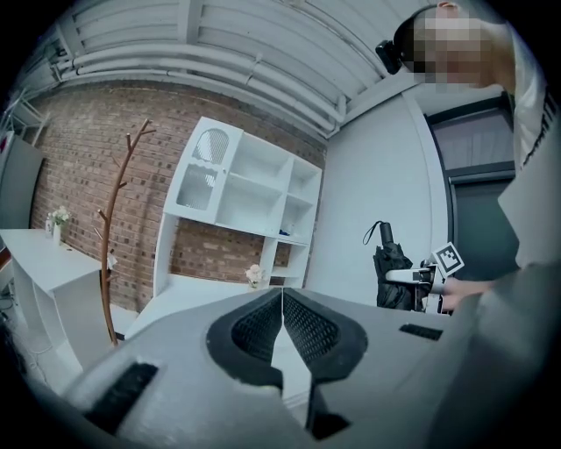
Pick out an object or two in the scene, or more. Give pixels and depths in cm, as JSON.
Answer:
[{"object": "umbrella", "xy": [384, 261], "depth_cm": 26.8}]

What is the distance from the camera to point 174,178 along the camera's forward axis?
1.951ft

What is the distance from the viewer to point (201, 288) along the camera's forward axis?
2.795 ft

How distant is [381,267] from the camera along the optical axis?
10.59 inches

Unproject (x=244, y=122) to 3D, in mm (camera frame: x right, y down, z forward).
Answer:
(-343, -1016, 1083)

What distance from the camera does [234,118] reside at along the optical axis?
1.035 m

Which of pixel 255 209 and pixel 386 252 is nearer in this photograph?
pixel 386 252

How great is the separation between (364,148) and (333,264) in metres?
1.175

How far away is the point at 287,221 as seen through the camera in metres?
1.178

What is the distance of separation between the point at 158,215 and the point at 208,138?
667mm

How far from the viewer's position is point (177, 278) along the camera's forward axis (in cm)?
78.3

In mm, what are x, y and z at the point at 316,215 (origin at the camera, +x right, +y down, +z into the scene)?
(418, -122, 1479)

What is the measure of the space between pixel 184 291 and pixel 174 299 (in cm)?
13.1

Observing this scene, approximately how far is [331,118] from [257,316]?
1822 millimetres

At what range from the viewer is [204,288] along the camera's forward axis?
0.865 meters

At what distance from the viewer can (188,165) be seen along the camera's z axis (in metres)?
0.624

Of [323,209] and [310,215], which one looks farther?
[323,209]
